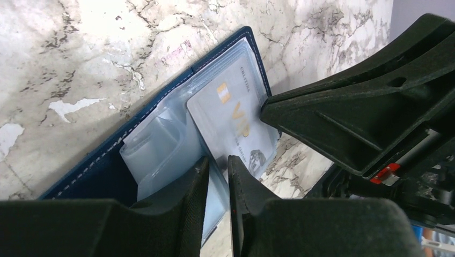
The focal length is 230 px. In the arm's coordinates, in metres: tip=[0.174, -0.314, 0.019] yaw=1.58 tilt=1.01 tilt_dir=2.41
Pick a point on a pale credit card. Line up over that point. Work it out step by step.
Pale credit card: pixel (223, 106)
Spot straight below the gripper: (214, 159)
Gap right in the image ≈ 0.010 m
Gap up in the image ≈ 0.033 m
Image right, in the arm's axes = (cos(yaw), sin(yaw)) = (cos(1.58), sin(1.58)) = (-0.009, 1.000)
Image up, in the arm's axes = (-sin(yaw), cos(yaw)) = (-1.000, -0.009)
Move = gap right × image right + gap up × image up = 0.010 × (-0.009, 1.000) + 0.033 × (-1.000, -0.009) = (-0.033, 0.010) m
New position = tip + move = (0.174, -0.314) + (-0.033, 0.010) = (0.141, -0.304) m
Distance to move = √((-0.033)² + 0.010²) = 0.034 m
Lined up before moving (within 0.02 m)? 0.034 ≥ 0.02, so no
